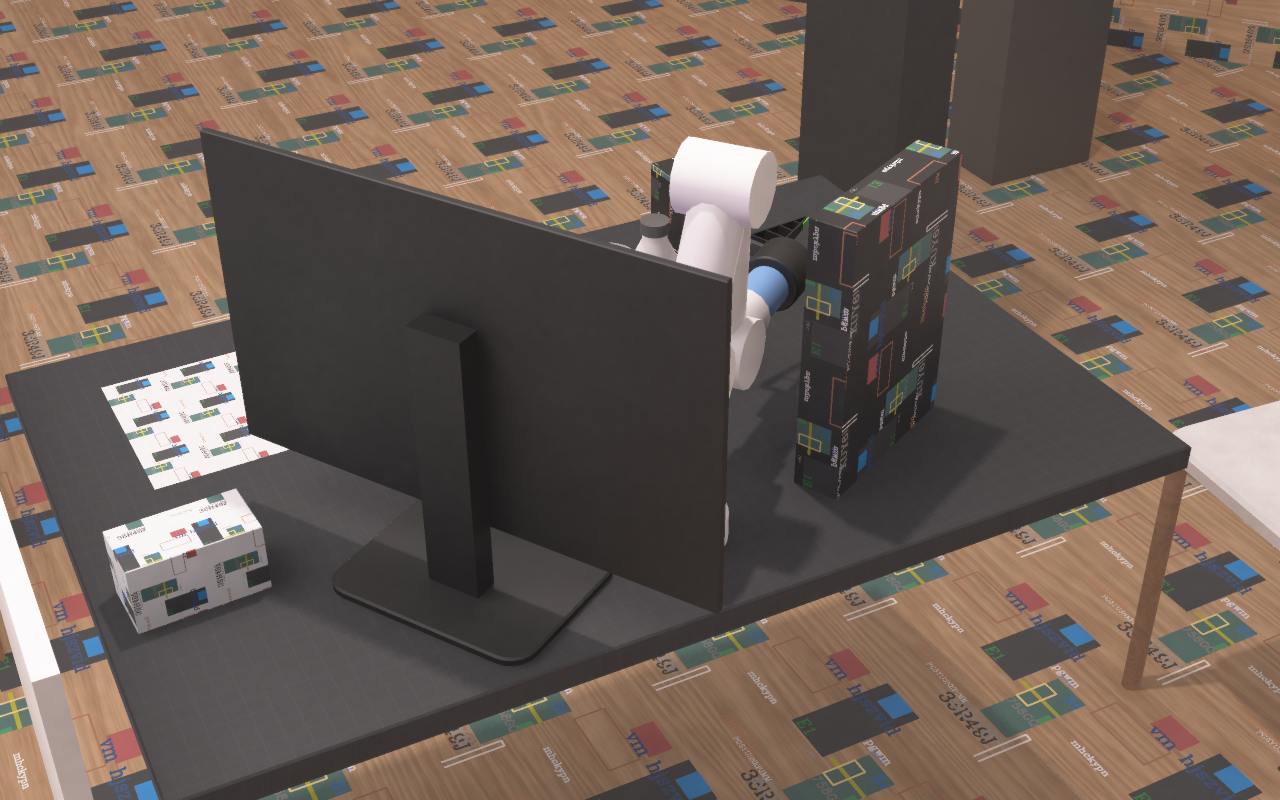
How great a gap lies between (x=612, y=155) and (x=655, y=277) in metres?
2.915

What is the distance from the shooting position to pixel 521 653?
1.452m

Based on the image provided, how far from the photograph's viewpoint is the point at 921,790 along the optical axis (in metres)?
2.396

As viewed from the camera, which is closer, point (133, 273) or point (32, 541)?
point (32, 541)

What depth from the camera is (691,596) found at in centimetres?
140.3

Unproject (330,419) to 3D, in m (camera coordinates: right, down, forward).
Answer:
(-0.284, 0.018, 1.540)

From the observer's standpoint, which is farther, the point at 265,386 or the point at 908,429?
the point at 908,429

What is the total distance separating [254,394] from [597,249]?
0.467 m

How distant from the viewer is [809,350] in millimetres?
1579

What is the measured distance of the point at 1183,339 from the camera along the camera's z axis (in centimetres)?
340.4

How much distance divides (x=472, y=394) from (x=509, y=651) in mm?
230

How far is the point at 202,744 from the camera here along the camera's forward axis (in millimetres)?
1377

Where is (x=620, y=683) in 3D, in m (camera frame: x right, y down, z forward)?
(-0.030, 0.435, 2.580)

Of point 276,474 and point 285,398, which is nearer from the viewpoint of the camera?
point 285,398

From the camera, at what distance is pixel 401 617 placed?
1.494 m

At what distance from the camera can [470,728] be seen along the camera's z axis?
2.502 m

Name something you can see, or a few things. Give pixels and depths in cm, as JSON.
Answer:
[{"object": "box", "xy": [187, 560], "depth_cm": 147.7}]

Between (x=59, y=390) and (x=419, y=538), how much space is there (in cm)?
49.9
